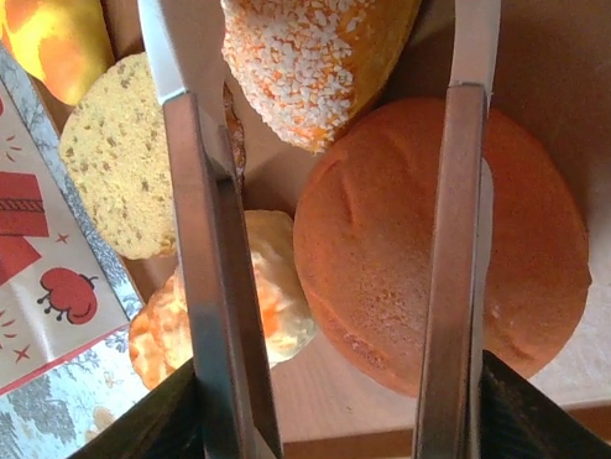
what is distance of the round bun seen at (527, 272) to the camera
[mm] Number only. 113
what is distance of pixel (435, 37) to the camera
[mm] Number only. 148
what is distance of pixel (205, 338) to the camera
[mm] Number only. 83
